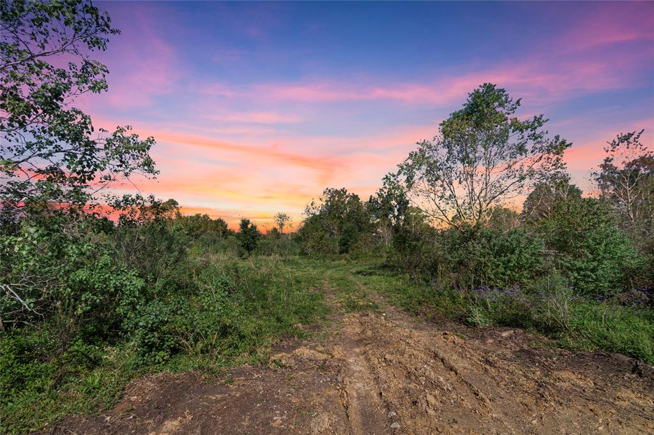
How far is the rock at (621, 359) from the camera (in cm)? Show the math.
Opposite edges: (609, 355), (635, 364)
Actual size ≈ 43.9 cm
Apparent size = √((635 - 609)² + (364 - 355)²) = 28 px
Focal length ≈ 260 px
Depth = focal length · actual size / apparent size = 260 · 43.9 / 28 = 407.6 cm
